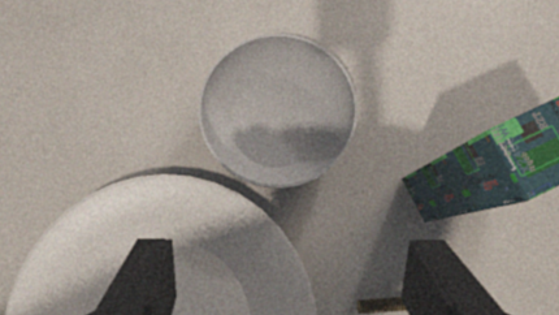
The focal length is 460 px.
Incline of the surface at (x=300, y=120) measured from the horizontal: 0 degrees
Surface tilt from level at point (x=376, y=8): 0 degrees
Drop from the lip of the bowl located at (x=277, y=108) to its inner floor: 3.3 cm
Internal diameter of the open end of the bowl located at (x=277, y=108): 10.0 cm
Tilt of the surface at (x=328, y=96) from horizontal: 46 degrees
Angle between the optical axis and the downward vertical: 12 degrees
